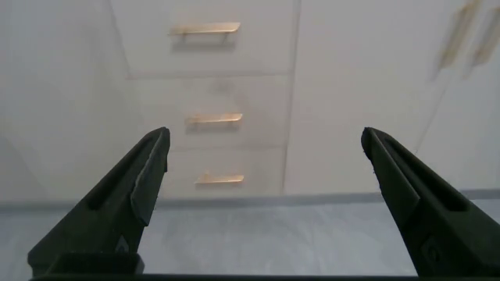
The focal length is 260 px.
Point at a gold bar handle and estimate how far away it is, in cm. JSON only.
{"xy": [217, 27], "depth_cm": 59.1}
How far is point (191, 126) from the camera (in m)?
0.750
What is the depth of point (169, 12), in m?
0.563
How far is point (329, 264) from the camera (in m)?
0.825
